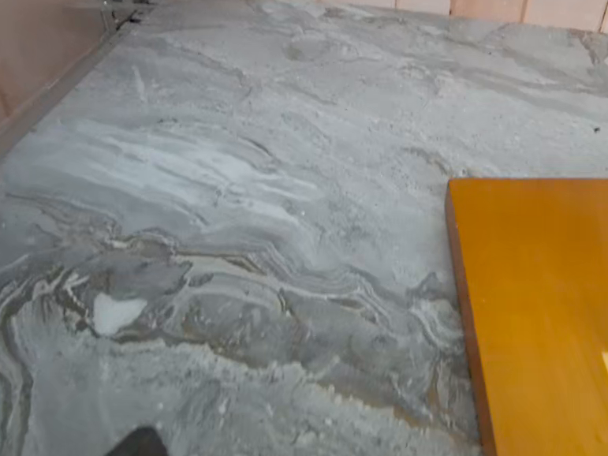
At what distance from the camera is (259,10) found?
0.434 metres

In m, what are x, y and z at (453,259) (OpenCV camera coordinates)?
(0.071, 0.014, 0.247)

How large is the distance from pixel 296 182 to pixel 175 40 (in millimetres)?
177

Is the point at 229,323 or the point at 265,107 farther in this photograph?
the point at 265,107

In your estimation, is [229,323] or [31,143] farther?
[31,143]

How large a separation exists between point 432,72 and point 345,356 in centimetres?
21.7

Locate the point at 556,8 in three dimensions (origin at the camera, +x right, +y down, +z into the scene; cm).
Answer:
(22.2, -18.1, 41.7)

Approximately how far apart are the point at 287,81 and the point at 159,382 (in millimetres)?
202

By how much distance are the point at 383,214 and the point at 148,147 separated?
0.139 metres

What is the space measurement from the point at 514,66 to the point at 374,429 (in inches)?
10.76

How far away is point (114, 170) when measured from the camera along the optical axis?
0.312 metres

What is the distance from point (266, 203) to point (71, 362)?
102mm

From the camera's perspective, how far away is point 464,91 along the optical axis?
0.345 metres

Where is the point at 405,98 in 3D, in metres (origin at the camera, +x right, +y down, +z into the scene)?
(0.069, -0.081, 0.345)

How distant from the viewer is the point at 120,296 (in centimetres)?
25.6

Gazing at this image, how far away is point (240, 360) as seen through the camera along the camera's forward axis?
229mm

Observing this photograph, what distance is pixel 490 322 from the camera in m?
0.205

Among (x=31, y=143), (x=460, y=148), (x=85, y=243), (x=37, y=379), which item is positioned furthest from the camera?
(x=31, y=143)

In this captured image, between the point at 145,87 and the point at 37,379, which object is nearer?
the point at 37,379

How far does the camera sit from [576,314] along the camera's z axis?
0.667 ft

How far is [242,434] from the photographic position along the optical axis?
0.691 feet

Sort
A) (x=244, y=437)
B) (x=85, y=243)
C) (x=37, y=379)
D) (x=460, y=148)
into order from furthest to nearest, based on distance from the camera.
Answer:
1. (x=460, y=148)
2. (x=85, y=243)
3. (x=37, y=379)
4. (x=244, y=437)

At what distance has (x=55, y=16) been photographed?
1.448 feet
